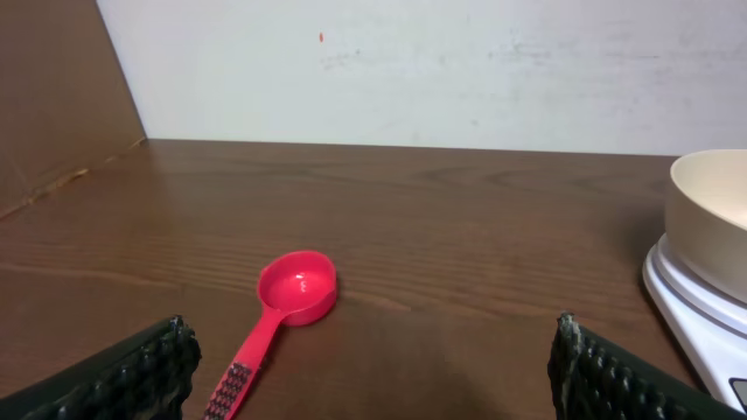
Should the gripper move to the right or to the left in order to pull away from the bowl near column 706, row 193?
Left
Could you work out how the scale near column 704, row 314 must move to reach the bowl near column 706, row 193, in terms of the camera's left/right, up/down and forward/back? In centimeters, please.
Right 5.6 cm, up 9.1 cm, forward 6.2 cm
